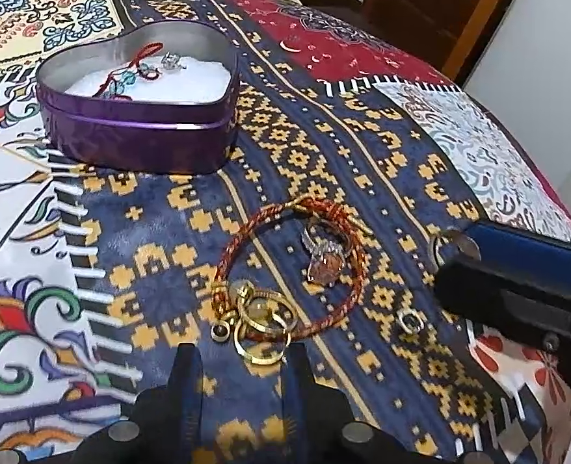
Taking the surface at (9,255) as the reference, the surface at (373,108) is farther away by 10.7 cm.
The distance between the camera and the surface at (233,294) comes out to 14.0 cm.
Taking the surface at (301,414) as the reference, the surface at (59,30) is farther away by 13.2 cm.
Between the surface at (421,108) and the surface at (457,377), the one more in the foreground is the surface at (457,377).
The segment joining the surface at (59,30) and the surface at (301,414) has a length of 27.6 cm.
